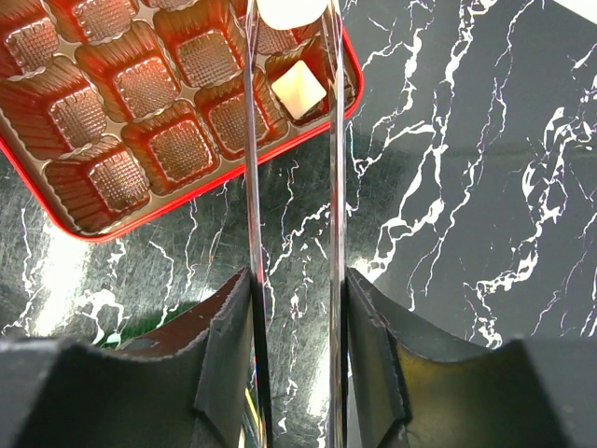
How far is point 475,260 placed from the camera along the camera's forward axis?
0.307 metres

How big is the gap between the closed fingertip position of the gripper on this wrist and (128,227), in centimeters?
10.1

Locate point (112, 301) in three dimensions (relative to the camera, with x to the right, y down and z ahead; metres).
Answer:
(-0.132, 0.051, 0.252)

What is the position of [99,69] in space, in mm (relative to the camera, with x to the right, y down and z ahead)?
(-119, -93, 212)

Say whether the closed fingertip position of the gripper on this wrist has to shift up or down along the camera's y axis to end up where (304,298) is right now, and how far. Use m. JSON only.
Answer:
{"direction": "down", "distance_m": 0.035}

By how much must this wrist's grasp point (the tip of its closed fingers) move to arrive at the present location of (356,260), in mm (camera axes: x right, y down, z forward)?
(44, 6, 136)

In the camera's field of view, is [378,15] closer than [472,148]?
Yes

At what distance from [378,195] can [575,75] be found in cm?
19.6

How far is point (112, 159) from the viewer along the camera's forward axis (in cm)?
23.3

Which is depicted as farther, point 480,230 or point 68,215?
point 480,230

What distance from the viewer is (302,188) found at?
0.875 feet

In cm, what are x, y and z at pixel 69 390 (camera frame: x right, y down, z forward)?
(-2.4, 1.7, 3.8)

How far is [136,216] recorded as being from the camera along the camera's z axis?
0.197m

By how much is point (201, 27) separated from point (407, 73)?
14.8 cm

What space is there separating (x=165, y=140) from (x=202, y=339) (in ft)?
0.625

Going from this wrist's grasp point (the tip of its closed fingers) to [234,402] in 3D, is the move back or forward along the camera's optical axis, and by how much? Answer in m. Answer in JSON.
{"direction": "back", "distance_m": 0.043}

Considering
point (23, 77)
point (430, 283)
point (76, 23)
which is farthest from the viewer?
point (430, 283)

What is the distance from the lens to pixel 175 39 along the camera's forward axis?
8.73 inches

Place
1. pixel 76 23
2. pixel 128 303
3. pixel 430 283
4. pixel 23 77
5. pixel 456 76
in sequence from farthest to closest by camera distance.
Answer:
1. pixel 430 283
2. pixel 456 76
3. pixel 128 303
4. pixel 76 23
5. pixel 23 77

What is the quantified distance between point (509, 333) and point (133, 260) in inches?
12.68

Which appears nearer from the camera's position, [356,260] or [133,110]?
[133,110]

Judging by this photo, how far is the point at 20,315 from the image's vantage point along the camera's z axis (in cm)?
24.2

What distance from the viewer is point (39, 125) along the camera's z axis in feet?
0.681

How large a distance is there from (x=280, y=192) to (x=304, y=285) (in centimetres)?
7.3

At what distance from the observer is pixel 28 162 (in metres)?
0.181

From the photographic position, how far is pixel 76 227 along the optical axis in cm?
19.2

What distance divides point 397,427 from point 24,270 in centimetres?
26.3
